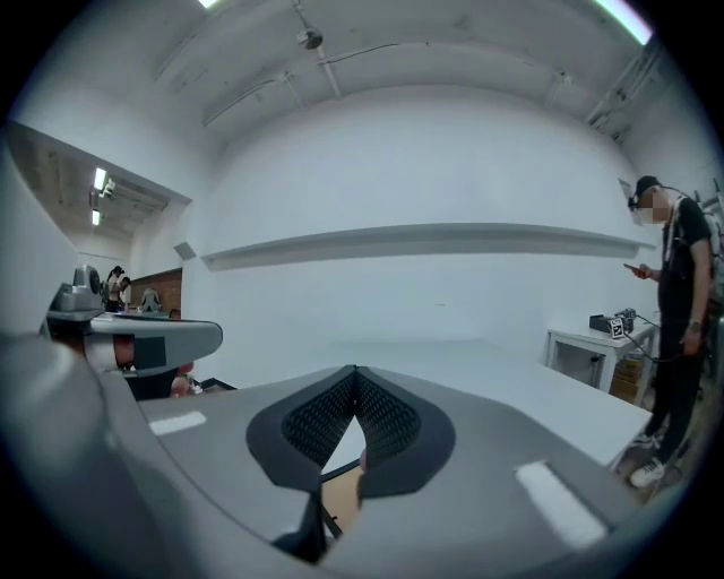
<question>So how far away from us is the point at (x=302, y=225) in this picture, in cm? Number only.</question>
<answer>109.2</answer>
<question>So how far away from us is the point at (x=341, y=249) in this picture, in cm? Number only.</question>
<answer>114.3</answer>
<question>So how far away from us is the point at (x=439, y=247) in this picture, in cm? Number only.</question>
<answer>100.2</answer>
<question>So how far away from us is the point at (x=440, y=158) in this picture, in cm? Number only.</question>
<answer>90.7</answer>
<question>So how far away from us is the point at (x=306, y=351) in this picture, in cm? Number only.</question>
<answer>115.8</answer>
